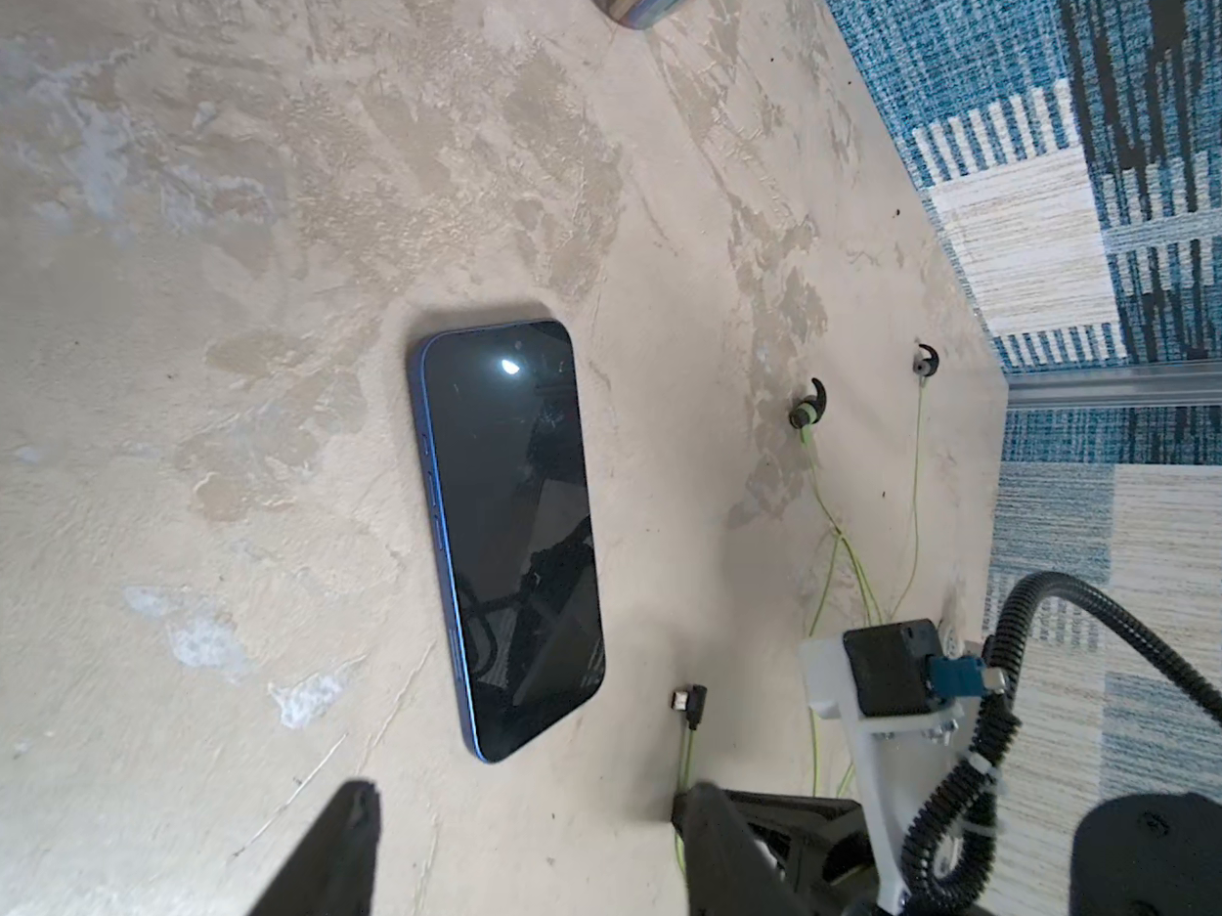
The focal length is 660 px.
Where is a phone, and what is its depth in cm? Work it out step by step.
Pixel: (492, 378)
Edge pixels: (486, 327), (537, 734)
Apparent size = √((537 - 486)² + (734 - 327)²) = 410 px
True size ≈ 14.3 cm
Distance = focal length · true size / apparent size = 660 · 14.3 / 410 = 23.0 cm
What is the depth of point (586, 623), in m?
0.27
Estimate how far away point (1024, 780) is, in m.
0.68
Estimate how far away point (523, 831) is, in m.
0.25
